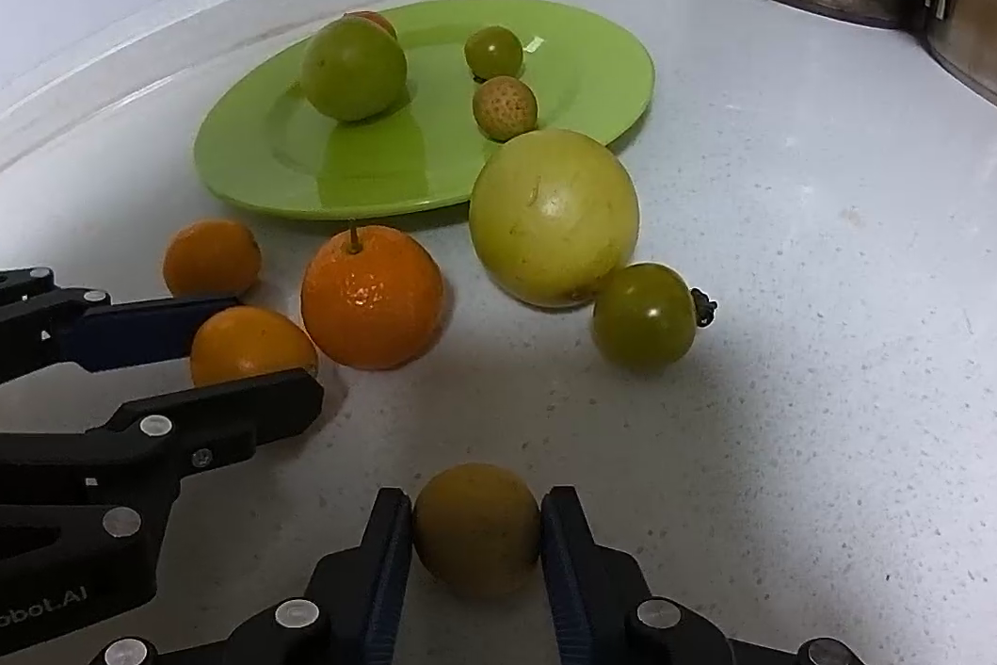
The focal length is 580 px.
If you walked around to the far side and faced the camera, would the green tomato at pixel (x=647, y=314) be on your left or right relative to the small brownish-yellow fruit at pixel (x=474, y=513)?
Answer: left
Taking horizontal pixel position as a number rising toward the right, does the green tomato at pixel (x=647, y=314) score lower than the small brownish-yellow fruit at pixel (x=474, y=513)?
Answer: no
